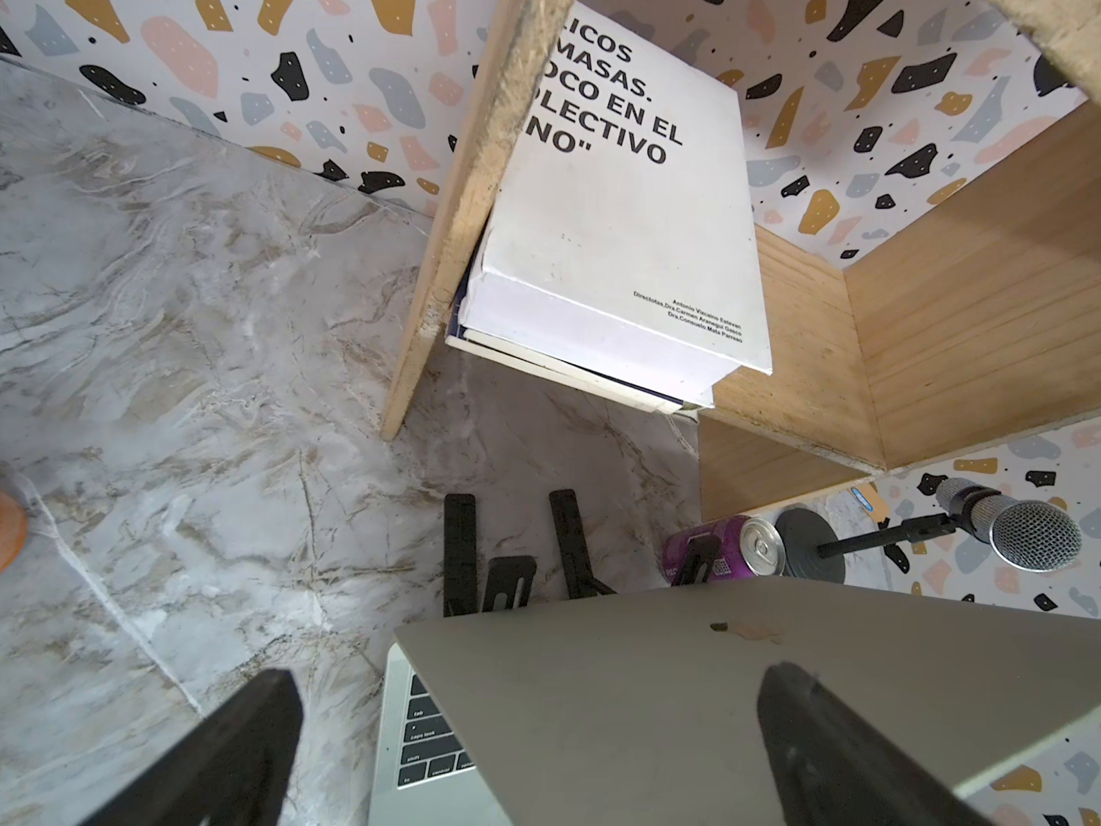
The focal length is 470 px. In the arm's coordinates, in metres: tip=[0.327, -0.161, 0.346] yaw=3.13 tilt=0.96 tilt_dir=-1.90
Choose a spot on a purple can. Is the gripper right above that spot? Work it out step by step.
Purple can: pixel (752, 555)
Going straight down, the gripper lands at: (388, 669)
Offset right in the picture ~ 0.310 m
Offset up in the picture ~ 0.082 m
Picture right, in the arm's axes = (cos(yaw), sin(yaw)) = (cos(3.13), sin(3.13)) = (-1.000, 0.012)
Picture up, in the arm's axes = (-sin(yaw), cos(yaw)) = (-0.012, -1.000)
Move = offset right * picture right + offset up * picture up = 0.310 * (-1.000, 0.012) + 0.082 * (-0.012, -1.000) = (-0.311, -0.078) m
New position = tip + move = (0.327, -0.161) + (-0.311, -0.078) = (0.016, -0.239) m
Length of the move = sqrt((-0.311)**2 + (-0.078)**2) = 0.321 m
Lined up (within 0.02 m)? 0.321 >= 0.02, so no
